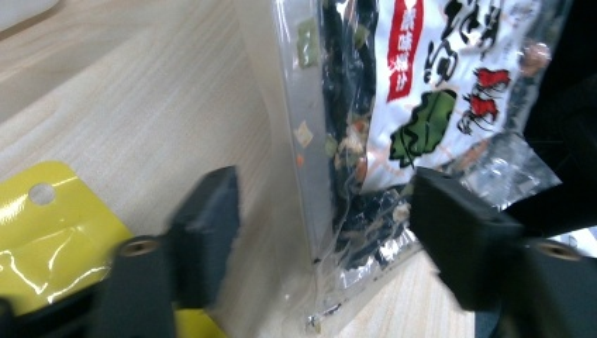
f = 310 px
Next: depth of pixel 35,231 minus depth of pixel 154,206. -3.2 cm
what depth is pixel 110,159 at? 12.6 cm
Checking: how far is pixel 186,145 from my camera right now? 14.3 cm
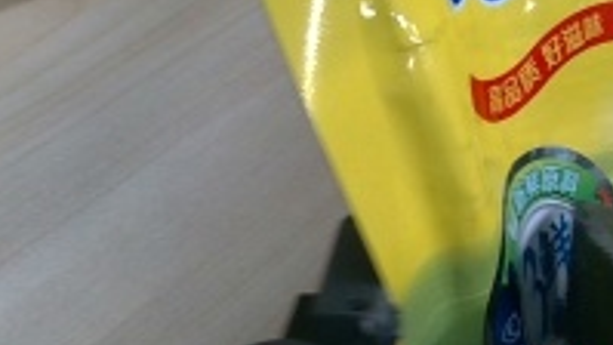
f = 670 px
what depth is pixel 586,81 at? 9.9 cm
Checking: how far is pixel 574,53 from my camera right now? 9.5 cm
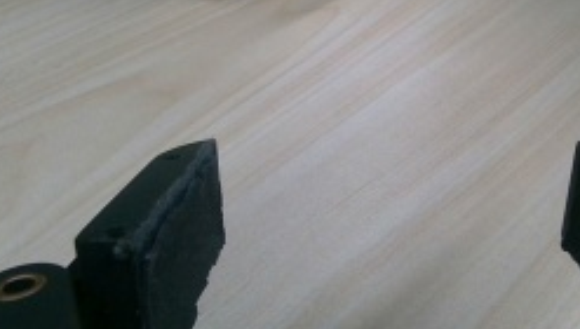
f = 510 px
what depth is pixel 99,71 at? 20.7 cm
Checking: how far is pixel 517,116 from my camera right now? 19.5 cm
